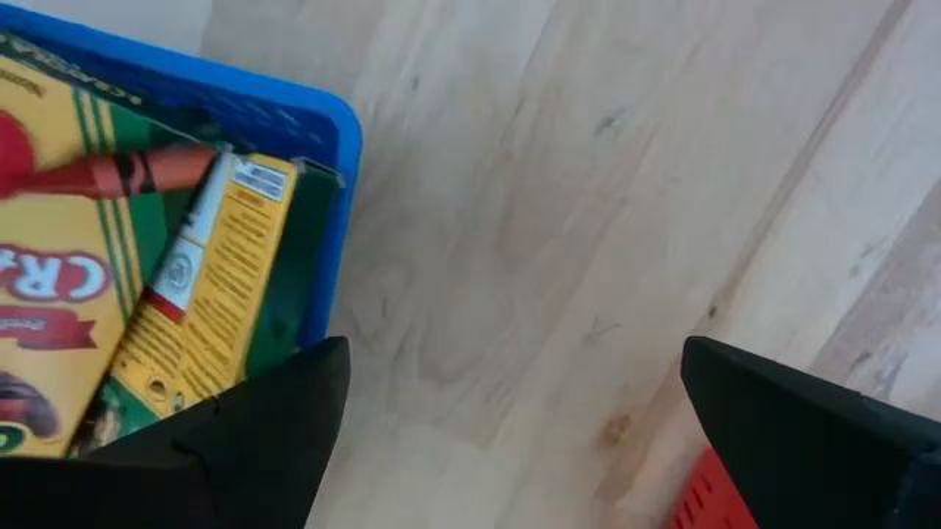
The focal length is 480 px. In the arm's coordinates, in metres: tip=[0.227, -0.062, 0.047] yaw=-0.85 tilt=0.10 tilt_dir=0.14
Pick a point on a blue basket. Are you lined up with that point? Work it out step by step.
Blue basket: at (165, 72)
Going straight down, the gripper lands at: (494, 279)
Error right in the image ~ -0.070 m
Error up in the image ~ 0.060 m
Image right, in the arm's axes = (cos(yaw), sin(yaw)) = (cos(-0.85), sin(-0.85)) = (0.660, -0.751)
Image up, in the arm's axes = (-sin(yaw), cos(yaw)) = (0.751, 0.660)
Move = error right * image right + error up * image up = -0.070 * (0.660, -0.751) + 0.060 * (0.751, 0.660) = (-0.001, 0.092) m
Target = tip + move = (0.227, -0.062) + (-0.001, 0.092) = (0.226, 0.030) m
Length of the move = sqrt((-0.001)**2 + 0.092**2) = 0.092 m
Lined up (within 0.02 m)? 0.092 >= 0.02, so no
